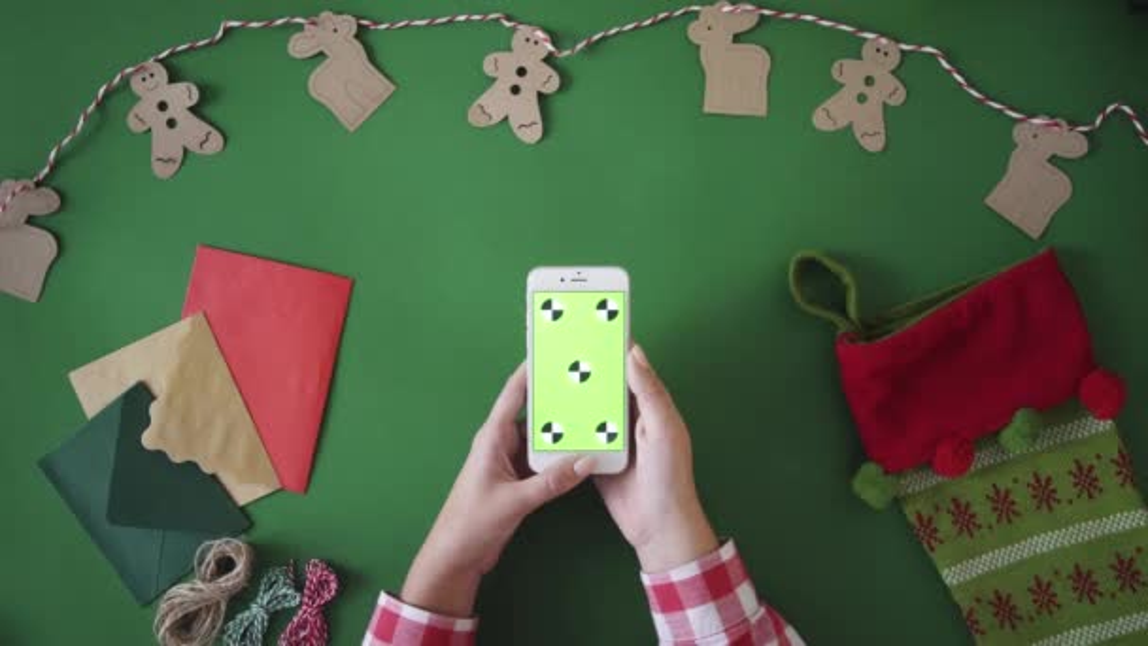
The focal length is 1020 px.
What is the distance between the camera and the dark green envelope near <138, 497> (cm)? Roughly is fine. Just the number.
73

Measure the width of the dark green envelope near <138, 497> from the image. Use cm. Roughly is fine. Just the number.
9

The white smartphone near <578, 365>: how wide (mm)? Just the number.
64

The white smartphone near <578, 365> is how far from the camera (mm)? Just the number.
675

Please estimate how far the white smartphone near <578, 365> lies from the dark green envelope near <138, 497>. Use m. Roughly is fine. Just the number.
0.33

